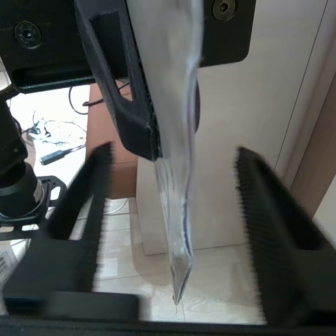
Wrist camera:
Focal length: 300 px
The photo places the point at x=233, y=262 at a depth of 97 cm.
The point at x=261, y=87 is at a depth of 65 cm.
From where the picture was taken, the point at x=13, y=159 is about 44 cm away.
The vector from the point at x=16, y=168 to the point at x=233, y=262 has a length of 74 cm.
The 3D distance between the point at x=213, y=164 and the point at x=53, y=103 comes to 117 cm.
